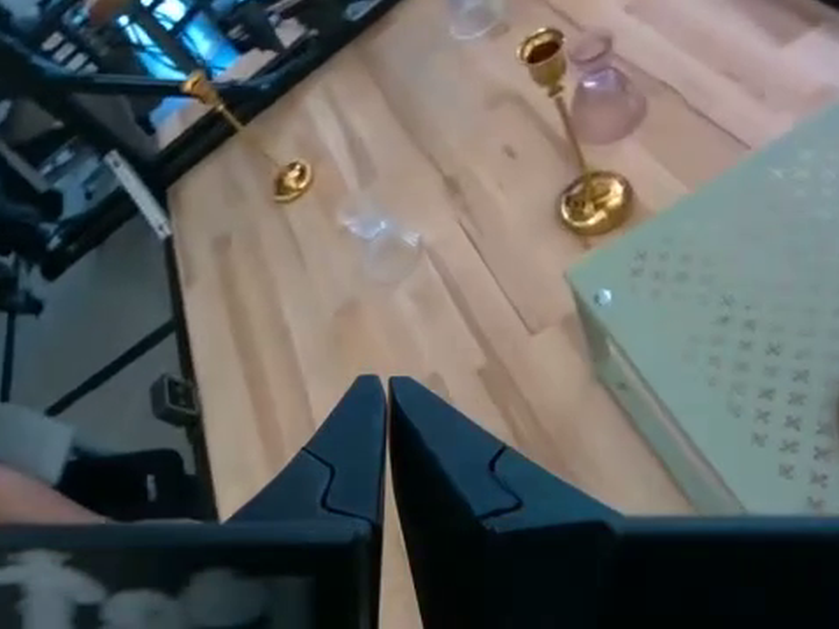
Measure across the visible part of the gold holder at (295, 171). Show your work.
True size ≈ 19.7 cm
Edge pixels: (188, 78), (302, 192)
Apparent size = √((302 − 188)² + (192 − 78)²) = 161 px
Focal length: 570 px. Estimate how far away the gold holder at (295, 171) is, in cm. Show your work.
Distance from the camera = focal length × true size ÷ apparent size = 570 × 19.7 ÷ 161 = 69.7 cm
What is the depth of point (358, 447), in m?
0.075
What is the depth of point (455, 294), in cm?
56.0
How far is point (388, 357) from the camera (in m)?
0.570
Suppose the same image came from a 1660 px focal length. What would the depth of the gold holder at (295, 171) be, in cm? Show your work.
Distance from the camera = focal length × true size ÷ apparent size = 1660 × 19.7 ÷ 161 = 203.1 cm
